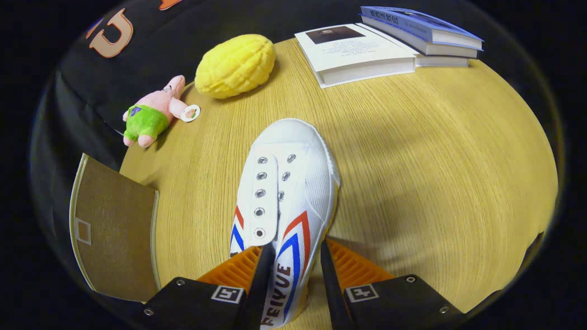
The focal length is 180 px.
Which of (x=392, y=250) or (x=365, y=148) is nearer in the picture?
(x=392, y=250)

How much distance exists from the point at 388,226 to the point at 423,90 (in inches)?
7.63

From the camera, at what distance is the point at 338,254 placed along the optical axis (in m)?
0.105

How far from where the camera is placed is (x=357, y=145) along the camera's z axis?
6.71 inches

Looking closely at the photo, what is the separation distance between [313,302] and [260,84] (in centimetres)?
33.7

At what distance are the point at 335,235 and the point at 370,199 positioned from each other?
46mm

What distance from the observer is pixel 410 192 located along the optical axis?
0.440 ft

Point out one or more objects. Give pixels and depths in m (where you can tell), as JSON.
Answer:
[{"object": "yellow bread-shaped plush", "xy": [235, 64]}, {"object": "white canvas shoe", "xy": [291, 182]}, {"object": "round wooden table", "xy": [436, 171], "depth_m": 0.132}, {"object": "brown fabric panel", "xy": [111, 227]}]

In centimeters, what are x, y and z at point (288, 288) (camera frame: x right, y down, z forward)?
(-0.4, 9.8, 9.9)

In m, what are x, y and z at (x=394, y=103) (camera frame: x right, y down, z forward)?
(0.116, -0.082, 0.178)

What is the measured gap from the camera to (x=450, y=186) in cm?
12.1

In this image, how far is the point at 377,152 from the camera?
160 mm

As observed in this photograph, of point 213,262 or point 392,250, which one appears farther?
point 213,262

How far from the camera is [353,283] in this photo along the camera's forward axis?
72mm

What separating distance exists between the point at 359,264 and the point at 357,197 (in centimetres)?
7.2

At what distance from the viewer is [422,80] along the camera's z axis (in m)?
0.179

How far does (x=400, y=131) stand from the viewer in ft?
0.529

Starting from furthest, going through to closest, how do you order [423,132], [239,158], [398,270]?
[239,158] > [423,132] > [398,270]
